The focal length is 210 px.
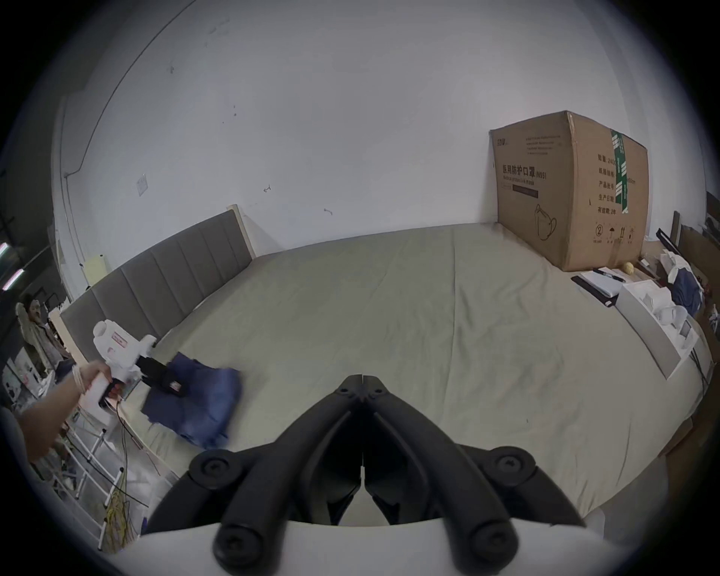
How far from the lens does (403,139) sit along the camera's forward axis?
0.865 meters

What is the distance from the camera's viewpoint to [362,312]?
526 mm

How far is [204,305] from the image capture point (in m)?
0.800

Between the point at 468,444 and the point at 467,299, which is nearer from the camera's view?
the point at 468,444

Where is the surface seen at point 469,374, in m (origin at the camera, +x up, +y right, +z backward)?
(-0.144, 0.183, -0.308)

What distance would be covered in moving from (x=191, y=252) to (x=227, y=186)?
1.818ft

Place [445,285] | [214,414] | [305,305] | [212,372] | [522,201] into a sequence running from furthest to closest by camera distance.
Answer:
1. [522,201]
2. [305,305]
3. [445,285]
4. [212,372]
5. [214,414]

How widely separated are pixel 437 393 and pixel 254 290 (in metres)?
0.764

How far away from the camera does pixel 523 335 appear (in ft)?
1.108

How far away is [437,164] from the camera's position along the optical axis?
2.954 ft

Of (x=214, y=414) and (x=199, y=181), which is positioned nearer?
(x=214, y=414)

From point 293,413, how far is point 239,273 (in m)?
1.047

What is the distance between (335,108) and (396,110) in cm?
30.3

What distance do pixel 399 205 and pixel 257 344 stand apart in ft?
3.019

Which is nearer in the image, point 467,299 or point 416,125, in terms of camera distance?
point 467,299

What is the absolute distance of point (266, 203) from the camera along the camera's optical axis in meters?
1.135

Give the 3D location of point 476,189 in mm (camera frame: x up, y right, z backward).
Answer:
(513, 603, -927)

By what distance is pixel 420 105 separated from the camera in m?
0.753

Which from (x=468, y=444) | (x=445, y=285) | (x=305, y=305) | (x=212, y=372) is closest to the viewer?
(x=468, y=444)

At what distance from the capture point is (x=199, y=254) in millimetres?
860

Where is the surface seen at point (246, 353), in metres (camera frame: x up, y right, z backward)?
(-0.162, -0.282, -0.468)

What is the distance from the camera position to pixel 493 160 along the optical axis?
825mm

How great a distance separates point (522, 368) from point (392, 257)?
58.6cm
